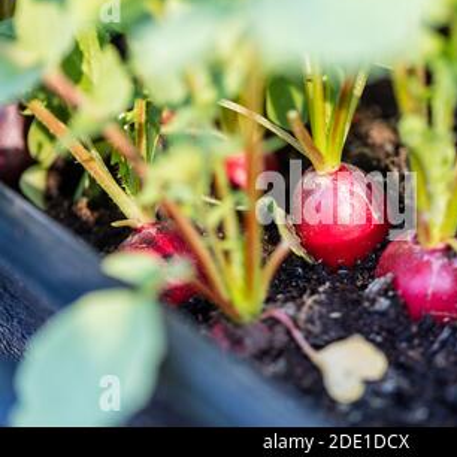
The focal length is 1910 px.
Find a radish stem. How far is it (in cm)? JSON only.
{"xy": [90, 165], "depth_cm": 54.1}
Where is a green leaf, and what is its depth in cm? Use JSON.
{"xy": [91, 363], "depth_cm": 42.3}
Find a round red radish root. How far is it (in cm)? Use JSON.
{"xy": [339, 215], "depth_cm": 54.3}
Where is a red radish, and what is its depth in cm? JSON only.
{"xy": [429, 280], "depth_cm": 50.1}
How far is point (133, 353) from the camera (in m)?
0.421
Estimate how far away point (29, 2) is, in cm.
45.7
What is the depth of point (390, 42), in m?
0.392
